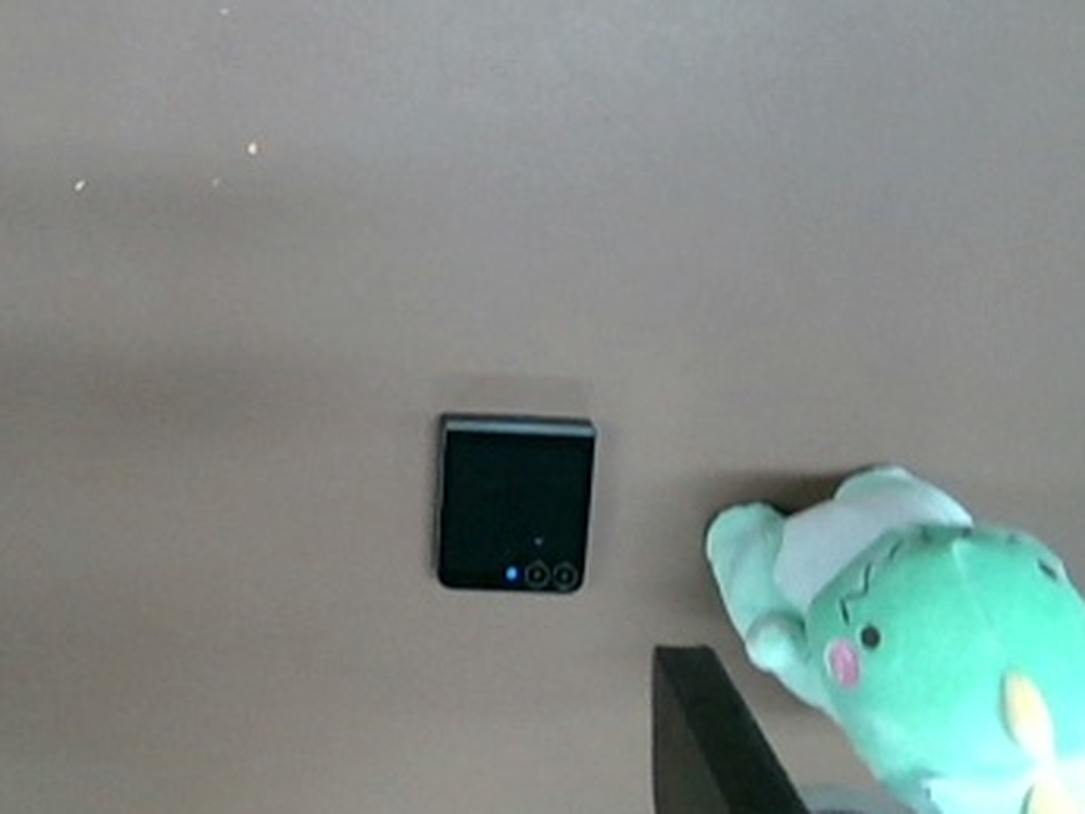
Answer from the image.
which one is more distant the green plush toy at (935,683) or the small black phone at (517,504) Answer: The small black phone
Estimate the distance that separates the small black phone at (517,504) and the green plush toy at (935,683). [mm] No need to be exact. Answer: Roughly 207 millimetres
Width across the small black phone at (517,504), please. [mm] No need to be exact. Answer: Roughly 72 millimetres
